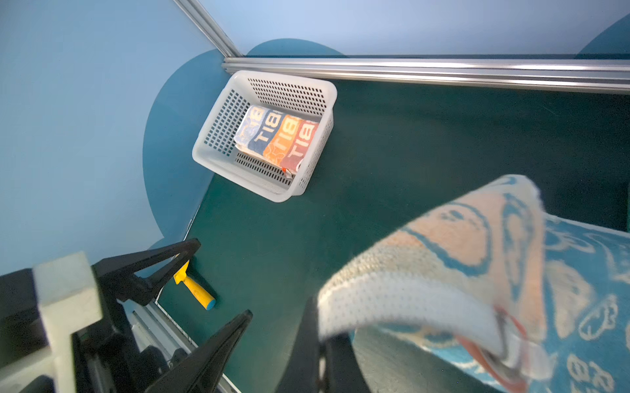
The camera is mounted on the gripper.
In terms of depth, which comes first from the camera: the spot at column 176, row 231 or the spot at column 329, row 196?
Options: the spot at column 329, row 196 | the spot at column 176, row 231
Answer: the spot at column 329, row 196
how far between the yellow scoop at pixel column 194, row 289 and the folded lettered towel at pixel column 276, row 139
Options: 23.7 cm | 13.9 cm | 40.3 cm
Answer: 40.3 cm
which one closer to camera, the spot at column 202, row 13 or the spot at column 498, row 103?
Options: the spot at column 202, row 13 | the spot at column 498, row 103
Answer: the spot at column 498, row 103
For the yellow scoop at pixel column 194, row 289 and the spot at column 61, row 290, how much farther from the camera is the first?
Options: 43.7 cm | 118.3 cm | 71.9 cm
Answer: 43.7 cm
I want to know how far the folded lettered towel at pixel column 276, row 139 is from the camera.
Options: 81.8 cm | 56.0 cm | 38.3 cm
Answer: 56.0 cm
Is the spot at column 328, row 378 or the spot at column 155, row 73 the nearer one?
Options: the spot at column 155, row 73 | the spot at column 328, row 378
Answer: the spot at column 328, row 378
